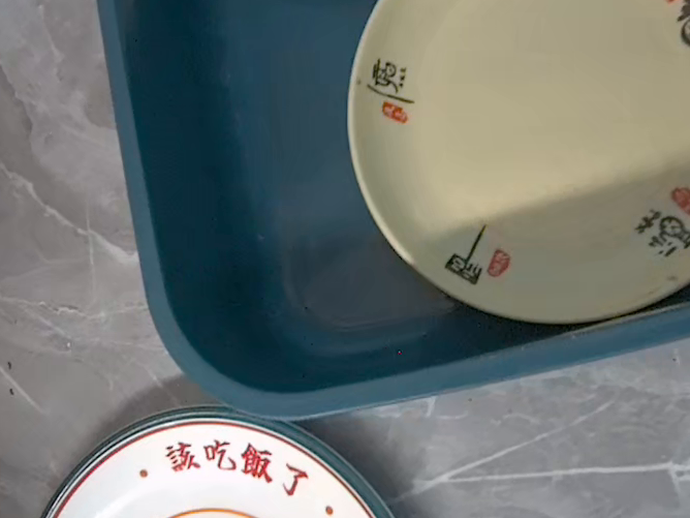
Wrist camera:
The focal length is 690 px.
Please tell me the depth of the surface at (540, 81) as seen from the camera.
[A] 27.2 centimeters [B] 8.0 centimeters [C] 50.2 centimeters [D] 14.7 centimeters
Answer: A
Please tell me the depth of the surface at (563, 396) as seen from the camera.
[A] 6.5 centimeters [B] 25.9 centimeters [C] 52.0 centimeters [D] 12.9 centimeters
Answer: B
Please tell me the depth of the surface at (154, 287) as seen from the camera.
[A] 22.8 centimeters [B] 12.6 centimeters
Answer: A
Please tell me the depth of the surface at (241, 72) as seen from the camera.
[A] 16.5 centimeters [B] 8.8 centimeters [C] 30.6 centimeters [D] 57.0 centimeters
Answer: C
